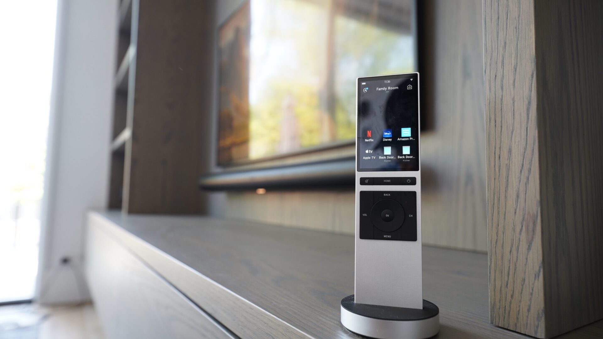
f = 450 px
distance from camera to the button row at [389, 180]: 35.9 cm
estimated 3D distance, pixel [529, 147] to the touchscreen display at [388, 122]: 10.5 cm
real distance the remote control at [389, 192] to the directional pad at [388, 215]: 1.8 cm
